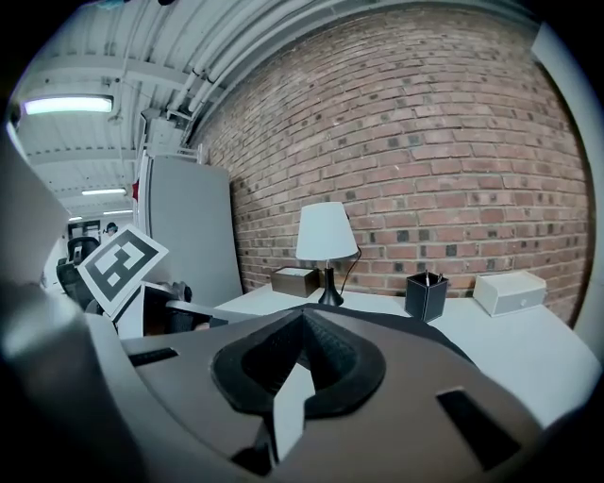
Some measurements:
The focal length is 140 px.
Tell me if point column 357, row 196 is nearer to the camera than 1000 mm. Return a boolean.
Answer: true
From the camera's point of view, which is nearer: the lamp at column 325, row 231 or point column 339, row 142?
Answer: the lamp at column 325, row 231
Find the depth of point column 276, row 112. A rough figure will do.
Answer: roughly 699 mm
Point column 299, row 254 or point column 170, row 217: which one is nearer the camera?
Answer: point column 299, row 254
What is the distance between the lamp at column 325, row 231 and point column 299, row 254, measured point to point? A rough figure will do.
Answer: roughly 115 mm
